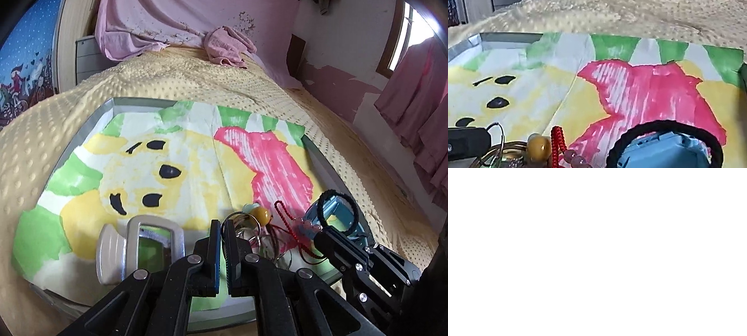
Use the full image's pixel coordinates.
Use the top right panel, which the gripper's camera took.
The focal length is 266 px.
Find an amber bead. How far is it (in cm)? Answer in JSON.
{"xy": [539, 149], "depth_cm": 16.7}
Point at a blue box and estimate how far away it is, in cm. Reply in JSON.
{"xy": [665, 164], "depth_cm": 12.8}
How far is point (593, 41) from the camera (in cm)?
30.3
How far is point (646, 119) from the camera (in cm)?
22.8
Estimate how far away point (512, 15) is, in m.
0.478
